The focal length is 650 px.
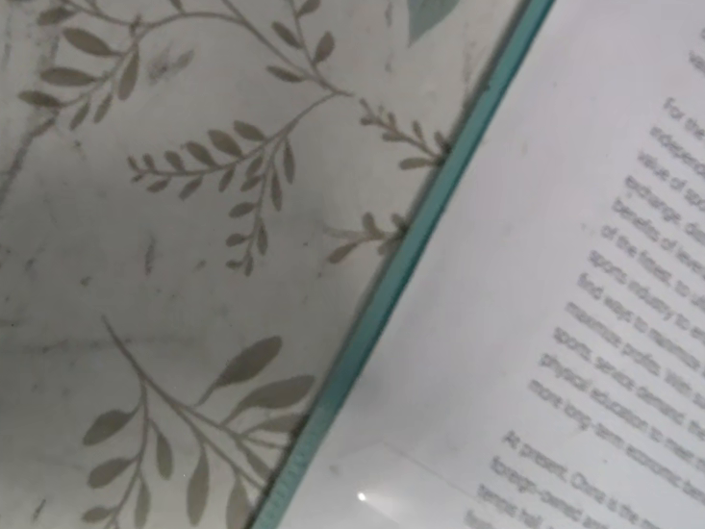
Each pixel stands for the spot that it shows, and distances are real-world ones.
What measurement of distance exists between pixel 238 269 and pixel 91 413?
3.5cm

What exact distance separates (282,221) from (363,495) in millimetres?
52

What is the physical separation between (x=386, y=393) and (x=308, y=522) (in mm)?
27

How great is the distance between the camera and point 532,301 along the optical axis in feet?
0.460

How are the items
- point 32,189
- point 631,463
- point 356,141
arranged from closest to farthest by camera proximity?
point 32,189, point 356,141, point 631,463

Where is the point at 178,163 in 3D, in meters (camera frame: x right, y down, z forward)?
(-0.031, -0.017, 0.111)

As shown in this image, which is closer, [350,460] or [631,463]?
[350,460]

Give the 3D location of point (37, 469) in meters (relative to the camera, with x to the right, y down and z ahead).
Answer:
(-0.055, 0.033, 0.105)

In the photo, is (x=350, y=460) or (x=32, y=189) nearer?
(x=32, y=189)

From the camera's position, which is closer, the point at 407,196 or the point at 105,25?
the point at 105,25

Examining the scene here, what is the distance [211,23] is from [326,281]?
1.92 inches

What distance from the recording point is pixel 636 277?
0.490 feet

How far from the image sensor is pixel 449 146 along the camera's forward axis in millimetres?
131

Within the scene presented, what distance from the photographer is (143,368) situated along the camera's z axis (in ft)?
0.364

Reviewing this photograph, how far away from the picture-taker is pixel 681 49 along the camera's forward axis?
0.493 ft

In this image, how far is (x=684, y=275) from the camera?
0.505ft

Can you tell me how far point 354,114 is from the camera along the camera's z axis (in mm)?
123

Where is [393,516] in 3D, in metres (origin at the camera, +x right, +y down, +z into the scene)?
(0.007, 0.046, 0.132)

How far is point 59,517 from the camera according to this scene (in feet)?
0.351

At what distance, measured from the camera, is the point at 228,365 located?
0.117m

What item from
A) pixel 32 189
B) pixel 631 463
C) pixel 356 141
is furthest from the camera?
pixel 631 463

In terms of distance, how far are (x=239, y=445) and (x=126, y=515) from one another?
2.3 cm
